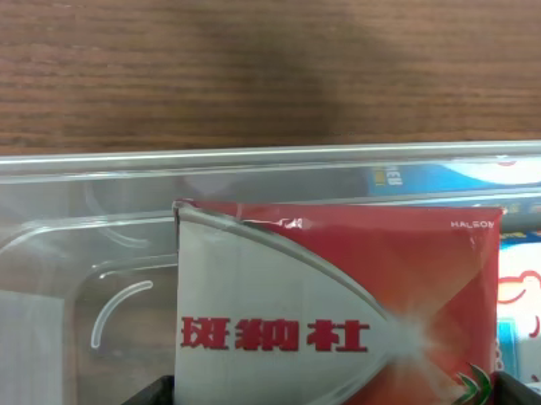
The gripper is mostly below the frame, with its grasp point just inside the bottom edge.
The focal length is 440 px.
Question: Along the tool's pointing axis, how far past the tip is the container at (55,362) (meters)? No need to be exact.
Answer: Close to 0.05 meters.

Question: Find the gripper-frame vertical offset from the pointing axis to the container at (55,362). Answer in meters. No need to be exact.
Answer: It's 0.04 meters down.

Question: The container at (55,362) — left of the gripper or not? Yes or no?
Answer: Yes.

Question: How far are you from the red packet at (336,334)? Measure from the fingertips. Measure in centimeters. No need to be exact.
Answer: 2 centimeters.

